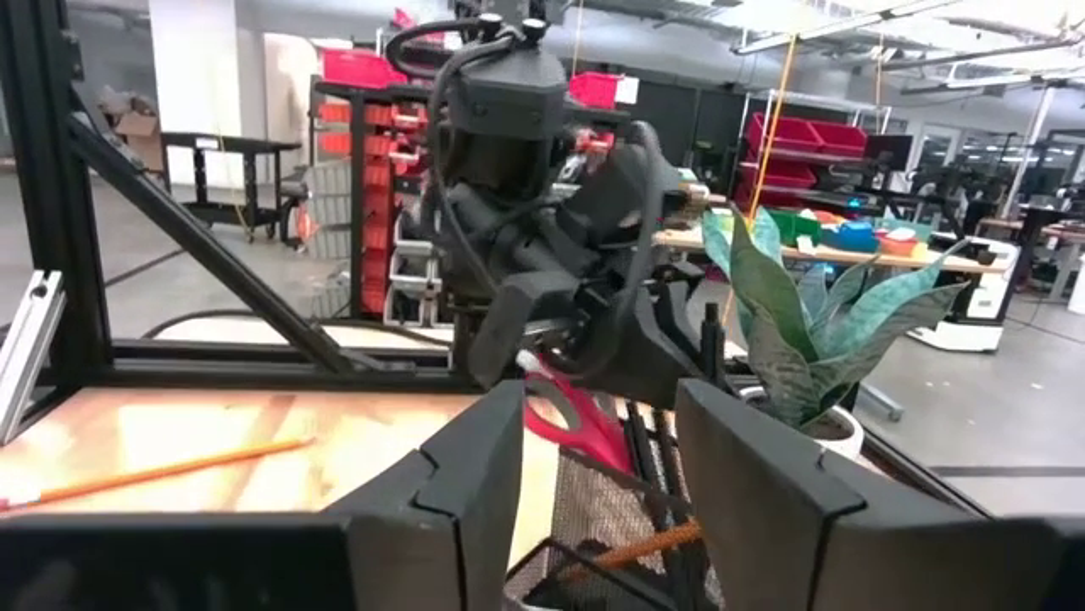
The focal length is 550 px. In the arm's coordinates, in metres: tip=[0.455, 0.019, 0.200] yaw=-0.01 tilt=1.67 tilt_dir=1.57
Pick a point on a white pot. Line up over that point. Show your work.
White pot: pixel (845, 418)
Spot straight below the gripper: below the image
Gap right in the image: about 0.239 m
Gap up in the image: about 0.292 m
Image right, in the arm's axes = (cos(yaw), sin(yaw)) = (cos(-0.01), sin(-0.01)) = (1.000, -0.010)
Image up, in the arm's axes = (-sin(yaw), cos(yaw)) = (0.010, 1.000)
Move = gap right * image right + gap up * image up = 0.239 * (1.000, -0.010) + 0.292 * (0.010, 1.000) = (0.242, 0.290) m
Goal = tip + move = (0.455, 0.019) + (0.242, 0.290) = (0.697, 0.309) m
Length of the move = sqrt(0.242^2 + 0.290^2) = 0.378 m
Lined up before moving (within 0.02 m)? 0.378 >= 0.02, so no
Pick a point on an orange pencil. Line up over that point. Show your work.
Orange pencil: pixel (111, 482)
Spot straight below the gripper: below the image
Gap right in the image: about -0.290 m
Gap up in the image: about 0.227 m
Image right, in the arm's axes = (cos(yaw), sin(yaw)) = (cos(-0.01), sin(-0.01)) = (1.000, -0.010)
Image up, in the arm's axes = (-sin(yaw), cos(yaw)) = (0.010, 1.000)
Move = gap right * image right + gap up * image up = -0.290 * (1.000, -0.010) + 0.227 * (0.010, 1.000) = (-0.288, 0.230) m
Goal = tip + move = (0.455, 0.019) + (-0.288, 0.230) = (0.167, 0.249) m
Length of the move = sqrt((-0.288)^2 + 0.230^2) = 0.369 m
Lined up before moving (within 0.02 m)? 0.369 >= 0.02, so no
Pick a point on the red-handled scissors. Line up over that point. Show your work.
Red-handled scissors: pixel (594, 435)
Spot straight below the gripper: below the image
Gap right in the image: about 0.026 m
Gap up in the image: about 0.172 m
Image right, in the arm's axes = (cos(yaw), sin(yaw)) = (cos(-0.01), sin(-0.01)) = (1.000, -0.010)
Image up, in the arm's axes = (-sin(yaw), cos(yaw)) = (0.010, 1.000)
Move = gap right * image right + gap up * image up = 0.026 * (1.000, -0.010) + 0.172 * (0.010, 1.000) = (0.028, 0.172) m
Goal = tip + move = (0.455, 0.019) + (0.028, 0.172) = (0.483, 0.191) m
Length of the move = sqrt(0.028^2 + 0.172^2) = 0.174 m
Lined up before moving (within 0.02 m)? 0.174 >= 0.02, so no
